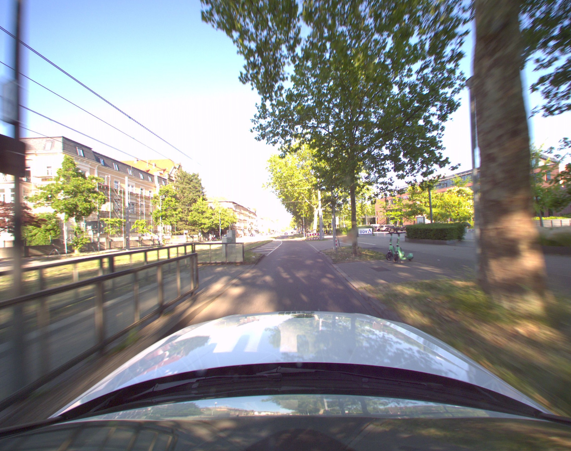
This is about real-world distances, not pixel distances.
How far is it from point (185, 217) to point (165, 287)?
208 ft

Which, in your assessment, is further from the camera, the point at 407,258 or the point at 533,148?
the point at 407,258

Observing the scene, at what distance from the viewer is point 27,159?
7.23ft

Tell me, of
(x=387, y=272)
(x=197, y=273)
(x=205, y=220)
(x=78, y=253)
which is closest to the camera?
(x=197, y=273)

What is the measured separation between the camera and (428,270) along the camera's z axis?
22.0 ft

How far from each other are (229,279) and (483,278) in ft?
19.3

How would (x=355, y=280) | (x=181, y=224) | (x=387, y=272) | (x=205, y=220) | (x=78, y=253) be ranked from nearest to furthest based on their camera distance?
1. (x=355, y=280)
2. (x=387, y=272)
3. (x=78, y=253)
4. (x=205, y=220)
5. (x=181, y=224)

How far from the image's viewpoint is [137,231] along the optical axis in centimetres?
4568

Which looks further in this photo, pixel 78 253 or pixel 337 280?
pixel 78 253

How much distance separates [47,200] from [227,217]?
5679 centimetres

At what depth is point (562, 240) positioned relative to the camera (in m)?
7.71

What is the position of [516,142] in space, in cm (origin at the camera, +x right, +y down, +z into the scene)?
(308, -110, 288)

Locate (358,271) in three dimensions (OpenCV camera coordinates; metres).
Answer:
(2.41, 1.52, 7.30)

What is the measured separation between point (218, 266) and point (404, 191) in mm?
9803

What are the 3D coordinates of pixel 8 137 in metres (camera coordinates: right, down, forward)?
(-2.55, -0.80, 2.17)

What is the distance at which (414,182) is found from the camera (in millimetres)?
11170

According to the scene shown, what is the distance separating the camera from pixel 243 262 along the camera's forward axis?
9.74 metres

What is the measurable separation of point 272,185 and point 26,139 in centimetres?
3429

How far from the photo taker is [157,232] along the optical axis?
60.3m

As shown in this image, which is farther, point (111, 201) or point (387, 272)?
point (111, 201)

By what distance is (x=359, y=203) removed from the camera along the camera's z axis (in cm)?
4119

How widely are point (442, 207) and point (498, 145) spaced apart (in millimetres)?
38158

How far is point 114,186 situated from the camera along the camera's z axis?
47.7 m
